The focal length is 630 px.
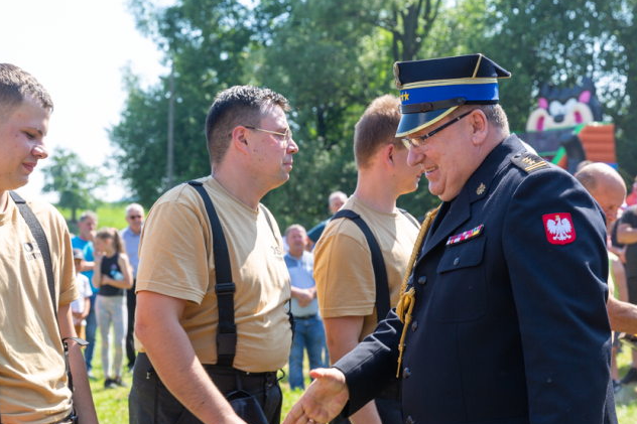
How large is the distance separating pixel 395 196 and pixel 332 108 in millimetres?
27343

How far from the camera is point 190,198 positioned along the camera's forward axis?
2600mm

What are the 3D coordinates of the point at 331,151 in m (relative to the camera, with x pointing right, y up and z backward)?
(0.51, 2.46, -25.98)

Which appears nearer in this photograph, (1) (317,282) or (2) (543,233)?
(2) (543,233)

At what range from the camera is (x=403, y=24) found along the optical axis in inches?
1142

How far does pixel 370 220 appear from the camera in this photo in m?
3.15

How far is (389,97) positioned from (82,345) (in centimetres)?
195

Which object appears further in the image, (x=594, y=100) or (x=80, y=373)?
(x=594, y=100)

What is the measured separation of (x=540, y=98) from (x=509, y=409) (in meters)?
22.0

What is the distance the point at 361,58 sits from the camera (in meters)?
26.7

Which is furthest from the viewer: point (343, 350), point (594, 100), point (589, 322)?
point (594, 100)

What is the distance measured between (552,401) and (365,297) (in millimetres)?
1329

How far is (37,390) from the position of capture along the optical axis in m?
2.14

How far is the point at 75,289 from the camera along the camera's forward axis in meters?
2.62

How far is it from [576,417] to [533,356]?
0.18 metres

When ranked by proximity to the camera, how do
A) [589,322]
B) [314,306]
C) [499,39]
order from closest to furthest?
1. [589,322]
2. [314,306]
3. [499,39]

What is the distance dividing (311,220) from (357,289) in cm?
2200

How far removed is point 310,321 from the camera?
8984 mm

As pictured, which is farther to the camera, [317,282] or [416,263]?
[317,282]

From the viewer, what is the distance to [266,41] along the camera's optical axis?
3261 cm

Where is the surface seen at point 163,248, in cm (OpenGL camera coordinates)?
(-60, -14, -245)

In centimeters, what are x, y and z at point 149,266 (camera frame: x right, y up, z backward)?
(-66, -21, -243)

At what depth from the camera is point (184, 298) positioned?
240 cm
